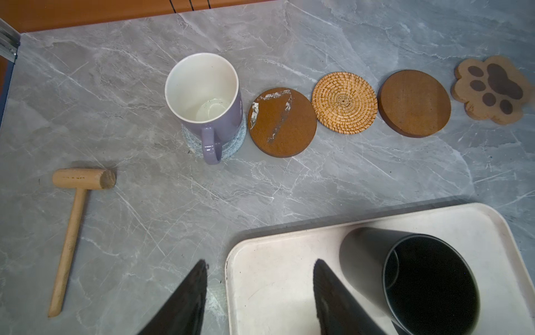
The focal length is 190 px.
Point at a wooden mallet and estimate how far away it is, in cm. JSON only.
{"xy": [72, 226], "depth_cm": 25.8}
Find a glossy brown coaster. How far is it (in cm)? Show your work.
Position in the image: (282, 123)
Edges: (282, 87), (282, 157)
Size in pixels = 157 - 87 = 70 px
Physical size ~ 11.1 cm
Depth = focal length * physical size / size in pixels = 190 * 11.1 / 70 = 30.1 cm
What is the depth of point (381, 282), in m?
0.165
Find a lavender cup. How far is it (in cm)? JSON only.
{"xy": [202, 96], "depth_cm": 28.6}
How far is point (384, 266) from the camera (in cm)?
16.7
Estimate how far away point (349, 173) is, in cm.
28.5
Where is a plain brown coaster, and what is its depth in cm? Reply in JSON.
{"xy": [414, 103], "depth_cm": 29.9}
